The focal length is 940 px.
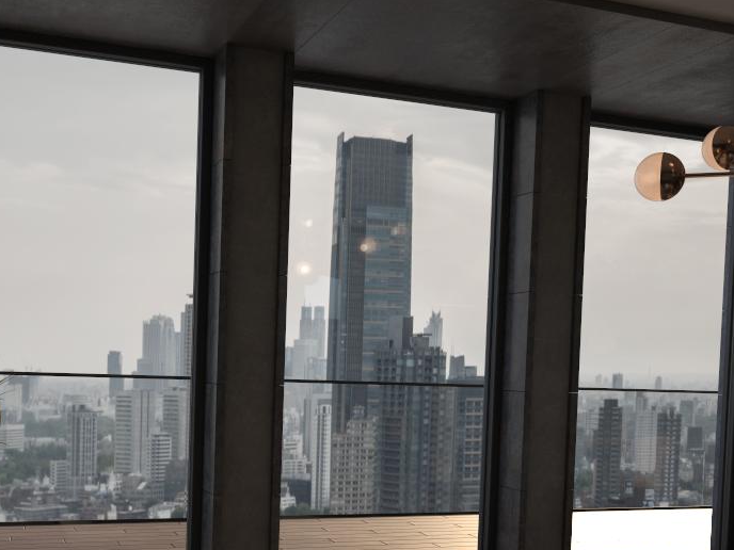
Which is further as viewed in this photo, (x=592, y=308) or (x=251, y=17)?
(x=592, y=308)

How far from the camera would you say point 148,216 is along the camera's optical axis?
17.1 ft

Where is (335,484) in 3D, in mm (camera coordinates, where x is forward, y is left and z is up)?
(5507, 183, -1242)

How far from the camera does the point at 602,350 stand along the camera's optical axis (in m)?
6.33

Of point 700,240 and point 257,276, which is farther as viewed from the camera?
point 700,240

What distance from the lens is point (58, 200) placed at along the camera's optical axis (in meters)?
5.01

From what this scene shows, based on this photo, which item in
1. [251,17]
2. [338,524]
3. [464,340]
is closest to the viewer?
[251,17]

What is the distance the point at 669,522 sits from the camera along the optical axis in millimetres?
6454

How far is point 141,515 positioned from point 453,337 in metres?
2.19

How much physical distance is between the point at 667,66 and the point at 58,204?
3.38 m

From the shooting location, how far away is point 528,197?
5.88 metres

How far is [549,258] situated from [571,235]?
0.69ft

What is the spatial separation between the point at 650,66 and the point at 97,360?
3.41 m

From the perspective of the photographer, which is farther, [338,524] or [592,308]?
[592,308]

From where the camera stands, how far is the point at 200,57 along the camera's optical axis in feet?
17.5

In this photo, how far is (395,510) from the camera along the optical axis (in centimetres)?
565

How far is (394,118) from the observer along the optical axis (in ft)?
19.2

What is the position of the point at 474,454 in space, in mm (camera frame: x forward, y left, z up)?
(5894, -676, -1127)

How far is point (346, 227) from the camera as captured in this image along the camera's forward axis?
566 cm

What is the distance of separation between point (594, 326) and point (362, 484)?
191cm

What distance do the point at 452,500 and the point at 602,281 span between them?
5.78ft

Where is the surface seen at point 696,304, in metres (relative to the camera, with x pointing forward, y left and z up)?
(6.65, -2.24, -0.21)

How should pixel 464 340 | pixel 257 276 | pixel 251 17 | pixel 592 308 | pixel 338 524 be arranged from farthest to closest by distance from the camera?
pixel 592 308 > pixel 464 340 > pixel 338 524 > pixel 257 276 > pixel 251 17
